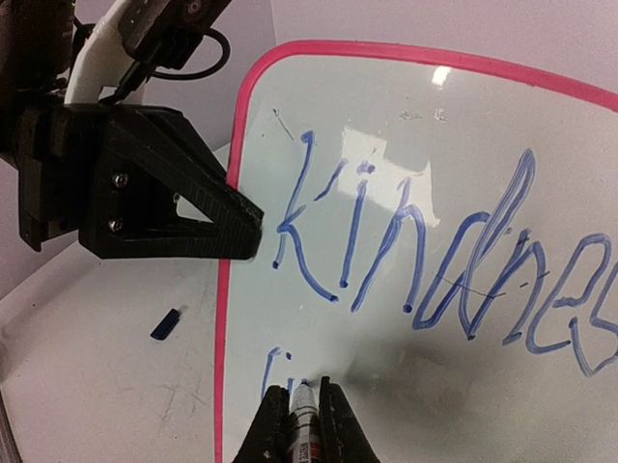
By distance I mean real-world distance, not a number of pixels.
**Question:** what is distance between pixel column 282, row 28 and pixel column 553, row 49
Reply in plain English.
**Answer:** Straight line: 53.3 cm.

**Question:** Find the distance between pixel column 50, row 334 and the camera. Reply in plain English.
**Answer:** That's 35.2 cm.

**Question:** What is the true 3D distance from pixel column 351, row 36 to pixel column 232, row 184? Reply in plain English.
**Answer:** Around 52.5 cm, point to point.

